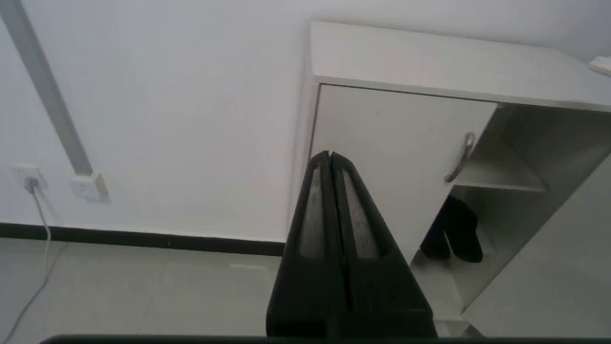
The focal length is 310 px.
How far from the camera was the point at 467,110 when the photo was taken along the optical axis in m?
0.350

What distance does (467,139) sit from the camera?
1.222 ft

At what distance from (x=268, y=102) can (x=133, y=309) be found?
595 mm

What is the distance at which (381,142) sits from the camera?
0.371 metres

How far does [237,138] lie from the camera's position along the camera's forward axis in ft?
2.116

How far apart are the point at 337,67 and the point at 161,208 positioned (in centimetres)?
61.8

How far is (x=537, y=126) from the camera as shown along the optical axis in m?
0.546

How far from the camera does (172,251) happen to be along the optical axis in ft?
2.831

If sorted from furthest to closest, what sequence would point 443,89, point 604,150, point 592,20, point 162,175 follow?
point 162,175
point 592,20
point 604,150
point 443,89

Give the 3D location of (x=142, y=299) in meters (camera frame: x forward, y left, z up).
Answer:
(0.764, 0.397, -0.307)

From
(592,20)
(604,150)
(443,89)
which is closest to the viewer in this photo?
(443,89)

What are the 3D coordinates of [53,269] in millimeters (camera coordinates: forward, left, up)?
(796, 643, -245)

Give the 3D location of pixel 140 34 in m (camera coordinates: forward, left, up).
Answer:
(0.517, 0.272, 0.234)

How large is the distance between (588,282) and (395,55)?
0.463 meters

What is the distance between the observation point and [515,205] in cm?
58.2

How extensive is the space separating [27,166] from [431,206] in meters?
0.842

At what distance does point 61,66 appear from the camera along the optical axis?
549 millimetres

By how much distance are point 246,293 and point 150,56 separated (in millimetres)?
587

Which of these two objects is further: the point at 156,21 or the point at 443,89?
the point at 156,21

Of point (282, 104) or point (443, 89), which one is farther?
point (282, 104)

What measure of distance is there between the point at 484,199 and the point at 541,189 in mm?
159

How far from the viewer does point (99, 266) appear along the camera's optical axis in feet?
2.665

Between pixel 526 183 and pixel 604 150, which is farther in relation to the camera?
pixel 526 183
